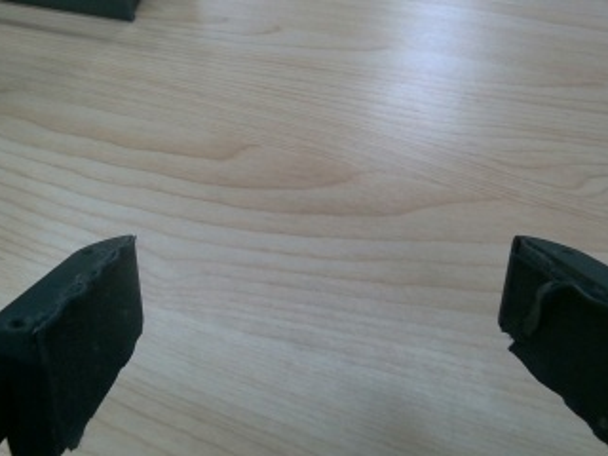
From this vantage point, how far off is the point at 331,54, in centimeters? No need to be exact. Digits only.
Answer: 23
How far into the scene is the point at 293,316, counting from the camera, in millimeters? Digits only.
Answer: 147
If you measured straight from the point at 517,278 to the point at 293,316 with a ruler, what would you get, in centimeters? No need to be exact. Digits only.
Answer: 8
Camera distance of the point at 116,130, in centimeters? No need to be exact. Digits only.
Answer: 19
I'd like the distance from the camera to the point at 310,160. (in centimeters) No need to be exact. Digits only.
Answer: 19
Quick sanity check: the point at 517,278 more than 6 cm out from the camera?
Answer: Yes.
